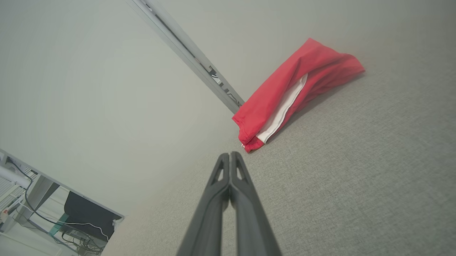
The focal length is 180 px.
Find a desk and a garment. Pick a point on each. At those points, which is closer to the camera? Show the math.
Desk: at (294, 199), depth: about 20.0 cm
Garment: at (292, 92), depth: about 28.8 cm
Comparison: 20.0 < 28.8
Closer: desk
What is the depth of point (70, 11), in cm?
55.5
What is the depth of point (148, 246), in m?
0.374
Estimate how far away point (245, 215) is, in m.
0.067
